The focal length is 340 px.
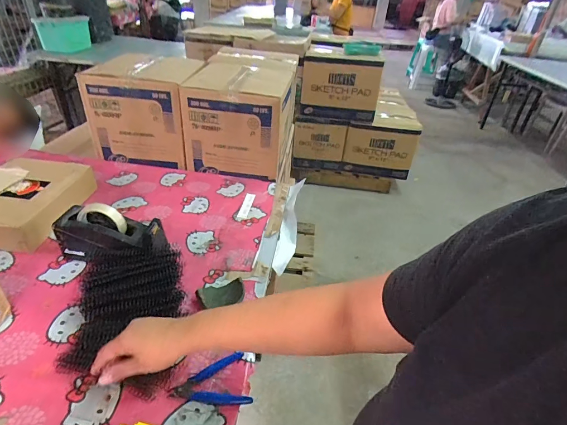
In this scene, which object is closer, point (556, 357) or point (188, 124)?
point (556, 357)

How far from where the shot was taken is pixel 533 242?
0.700 ft

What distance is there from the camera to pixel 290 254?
129.0cm

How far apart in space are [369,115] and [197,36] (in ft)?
3.612

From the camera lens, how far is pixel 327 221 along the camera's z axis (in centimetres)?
217.1

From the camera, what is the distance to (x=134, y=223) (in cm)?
71.0

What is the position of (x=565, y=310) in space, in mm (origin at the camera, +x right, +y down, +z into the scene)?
(153, 53, 186)

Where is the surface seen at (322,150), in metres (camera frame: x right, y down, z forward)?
(0.251, -0.398, 2.201)

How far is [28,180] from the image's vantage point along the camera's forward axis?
79.6 cm

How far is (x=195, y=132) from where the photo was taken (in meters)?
0.966

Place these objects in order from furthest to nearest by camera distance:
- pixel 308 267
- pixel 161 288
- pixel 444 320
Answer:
pixel 308 267
pixel 161 288
pixel 444 320

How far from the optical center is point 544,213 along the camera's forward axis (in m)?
0.220

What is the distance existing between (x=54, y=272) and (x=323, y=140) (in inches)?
68.87

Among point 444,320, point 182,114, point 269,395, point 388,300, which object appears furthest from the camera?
point 269,395

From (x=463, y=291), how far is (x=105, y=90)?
99.0 cm

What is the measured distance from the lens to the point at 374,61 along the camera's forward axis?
1902 millimetres

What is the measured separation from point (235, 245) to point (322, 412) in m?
0.773

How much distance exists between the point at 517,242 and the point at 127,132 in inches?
39.80

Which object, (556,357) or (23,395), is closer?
(556,357)

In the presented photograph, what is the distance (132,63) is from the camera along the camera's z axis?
1.110 meters

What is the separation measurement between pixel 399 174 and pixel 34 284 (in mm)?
2148

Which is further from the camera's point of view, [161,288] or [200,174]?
[200,174]

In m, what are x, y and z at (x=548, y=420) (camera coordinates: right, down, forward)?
(0.133, 0.105, 0.171)
